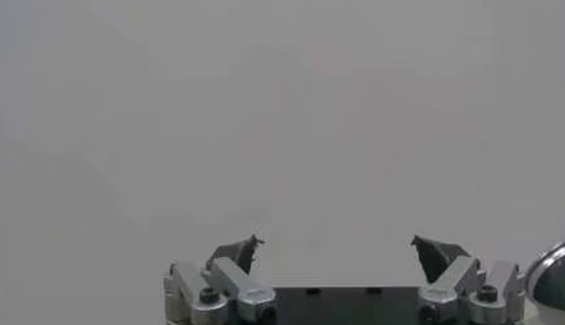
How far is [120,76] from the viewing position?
662 mm

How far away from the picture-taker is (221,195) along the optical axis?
2.178 ft

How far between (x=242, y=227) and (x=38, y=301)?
0.327 metres

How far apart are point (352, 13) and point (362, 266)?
40.7cm

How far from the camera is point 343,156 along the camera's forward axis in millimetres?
668

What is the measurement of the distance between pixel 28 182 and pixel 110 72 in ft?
0.680

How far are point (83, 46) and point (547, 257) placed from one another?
68.7 cm

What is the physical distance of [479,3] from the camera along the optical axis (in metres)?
0.693

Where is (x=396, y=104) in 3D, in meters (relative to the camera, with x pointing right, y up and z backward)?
(0.188, 0.095, -0.680)

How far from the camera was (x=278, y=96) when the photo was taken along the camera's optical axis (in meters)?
0.668

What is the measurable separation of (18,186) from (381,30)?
24.28 inches

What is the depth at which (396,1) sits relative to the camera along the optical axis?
2.239 feet

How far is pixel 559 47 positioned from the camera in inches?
27.73

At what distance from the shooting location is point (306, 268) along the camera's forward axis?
66.1 cm

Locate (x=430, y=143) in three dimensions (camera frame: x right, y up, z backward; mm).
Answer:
(244, 31, -679)

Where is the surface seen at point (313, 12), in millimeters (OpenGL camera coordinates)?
(51, 242, -673)

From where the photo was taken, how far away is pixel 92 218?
2.182 ft

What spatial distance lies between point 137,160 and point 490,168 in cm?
56.7
